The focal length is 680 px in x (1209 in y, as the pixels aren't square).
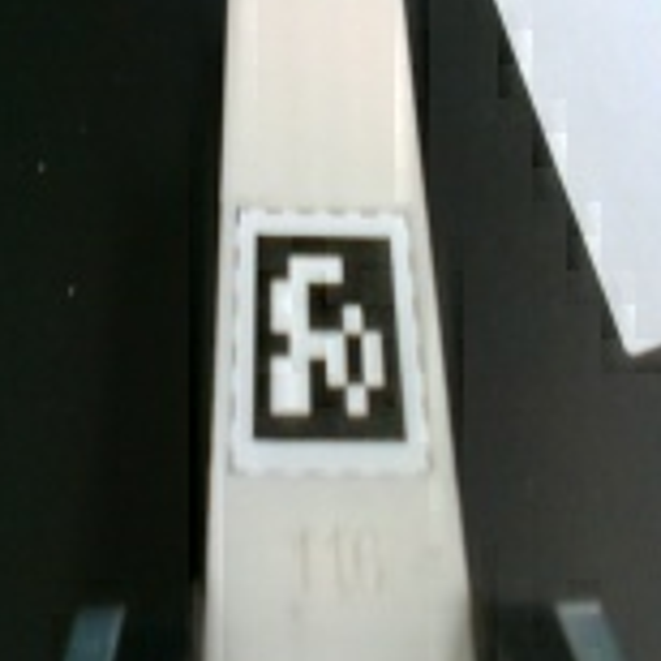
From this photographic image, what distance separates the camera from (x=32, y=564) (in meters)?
0.11

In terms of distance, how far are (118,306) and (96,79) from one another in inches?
1.47

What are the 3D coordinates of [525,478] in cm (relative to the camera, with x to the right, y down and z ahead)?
(3.5, 1.5, 12.4)

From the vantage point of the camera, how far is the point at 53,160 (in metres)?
0.14

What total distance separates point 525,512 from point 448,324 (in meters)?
0.03

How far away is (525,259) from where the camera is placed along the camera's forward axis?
14.3 centimetres

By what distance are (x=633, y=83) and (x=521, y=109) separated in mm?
31

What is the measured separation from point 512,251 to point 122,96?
0.282 feet

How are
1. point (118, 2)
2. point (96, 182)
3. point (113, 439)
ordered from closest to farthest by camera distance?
point (113, 439), point (96, 182), point (118, 2)

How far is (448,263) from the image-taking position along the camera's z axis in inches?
5.50

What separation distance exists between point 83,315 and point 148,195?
0.02 meters

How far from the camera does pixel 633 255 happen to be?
0.482 feet

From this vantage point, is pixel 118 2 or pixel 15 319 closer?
pixel 15 319

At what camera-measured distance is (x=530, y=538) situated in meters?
0.12

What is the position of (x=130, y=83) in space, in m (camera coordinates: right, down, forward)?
(-0.044, -0.031, 0.148)

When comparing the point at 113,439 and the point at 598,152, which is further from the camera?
the point at 598,152

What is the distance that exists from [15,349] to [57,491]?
0.02 m

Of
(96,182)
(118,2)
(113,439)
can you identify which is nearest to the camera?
(113,439)

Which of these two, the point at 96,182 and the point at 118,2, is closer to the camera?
the point at 96,182

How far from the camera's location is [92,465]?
4.49 inches

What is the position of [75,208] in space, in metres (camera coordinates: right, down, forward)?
(-0.051, -0.014, 0.133)

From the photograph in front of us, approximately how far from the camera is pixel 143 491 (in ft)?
0.37

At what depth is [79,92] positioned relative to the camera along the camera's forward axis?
14.5cm
